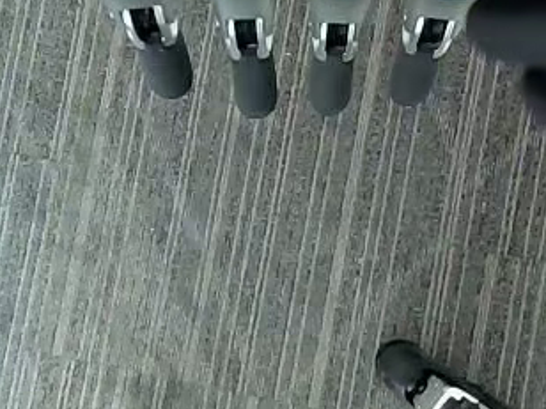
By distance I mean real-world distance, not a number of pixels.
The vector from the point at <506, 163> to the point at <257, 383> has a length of 0.38 m.
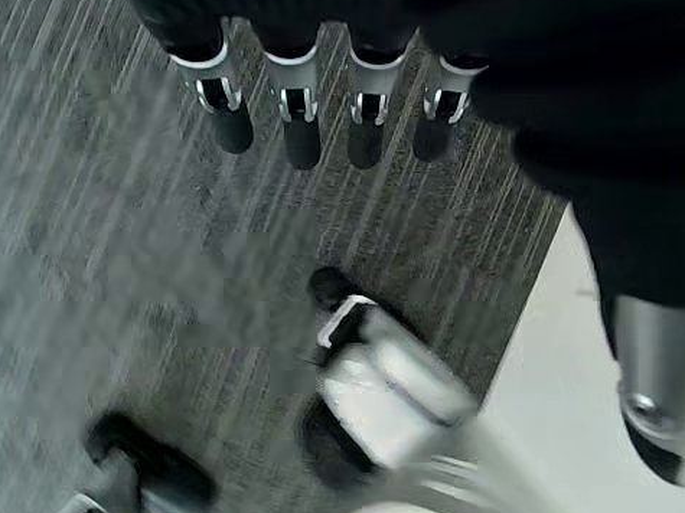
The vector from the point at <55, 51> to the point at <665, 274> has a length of 0.69 m.
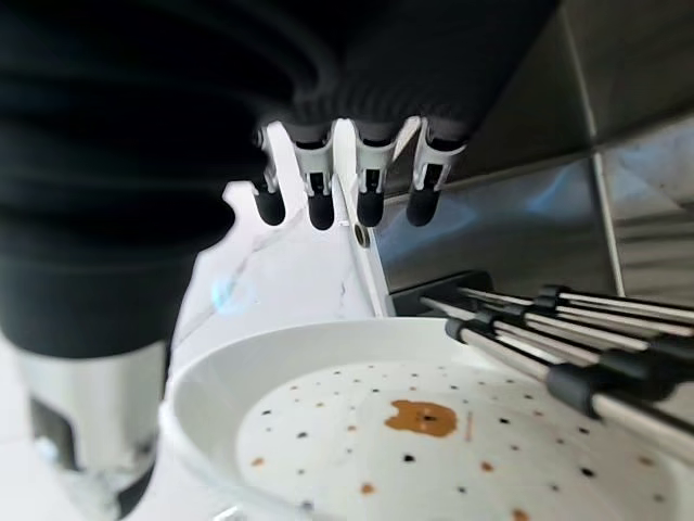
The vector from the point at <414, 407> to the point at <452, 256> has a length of 0.21 m.
